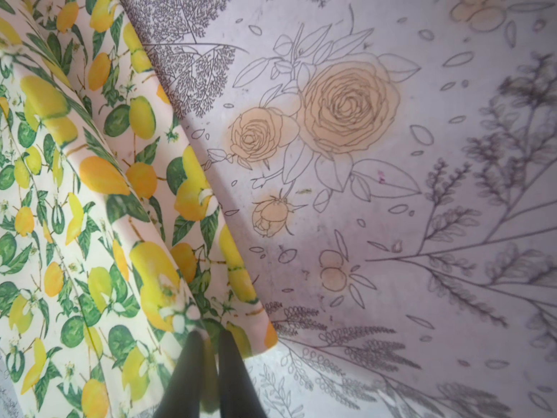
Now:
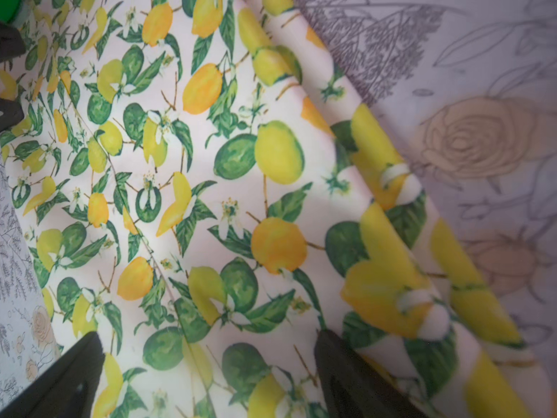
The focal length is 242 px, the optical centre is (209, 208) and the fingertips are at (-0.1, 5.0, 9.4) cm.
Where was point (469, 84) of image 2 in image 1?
[250, 99]
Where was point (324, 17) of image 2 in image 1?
[171, 52]
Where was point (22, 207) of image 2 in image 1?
out of view
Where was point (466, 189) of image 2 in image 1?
[253, 169]
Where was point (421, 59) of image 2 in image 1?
[226, 82]
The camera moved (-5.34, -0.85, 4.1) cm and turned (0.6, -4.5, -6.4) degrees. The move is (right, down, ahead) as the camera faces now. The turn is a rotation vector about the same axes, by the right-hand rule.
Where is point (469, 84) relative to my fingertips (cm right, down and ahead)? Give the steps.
Match in image 1: (250, 99)
Lens distortion: small
Without the rotation = (250, 99) rotated by (-0.6, 4.5, 6.4) degrees = (282, 106)
Shift in x = 282 - 469 = -187 px
Pixels from centre = 282 - 209 = 73 px
Depth = (focal length * move right - pixels from centre * move ahead) / shift = (242 * (-5.34) - 73 * 4.1) / (-187) = (-1292.28 - 299.3) / (-187) = -1591.58 / (-187) = 8.5 cm
Right of the camera: about 9.2 cm
Down from the camera: about -4.1 cm
From the fingertips = (right, down, depth) - fingertips = (9.2, -4.1, 8.5) - (-0.1, 5.0, 9.4) = (9.3, -9.1, -0.9) cm
Is that point where the fingertips would close? no
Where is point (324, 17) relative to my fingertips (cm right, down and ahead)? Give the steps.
Match in image 1: (171, 52)
Lens distortion: small
Without the rotation = (171, 52) rotated by (-0.6, 4.5, 6.4) degrees = (208, 54)
Shift in x = 208 - 324 = -116 px
Pixels from centre = 208 - 209 = -1 px
Depth = (focal length * move right - pixels from centre * move ahead) / shift = (242 * (-5.34) - (-1) * 4.1) / (-116) = (-1292.28 - (-4.1)) / (-116) = -1288.18 / (-116) = 11.1 cm
Right of the camera: about 5.3 cm
Down from the camera: about -8.2 cm
From the fingertips = (right, down, depth) - fingertips = (5.3, -8.2, 11.1) - (-0.1, 5.0, 9.4) = (5.4, -13.2, 1.7) cm
Is that point where the fingertips would close? no
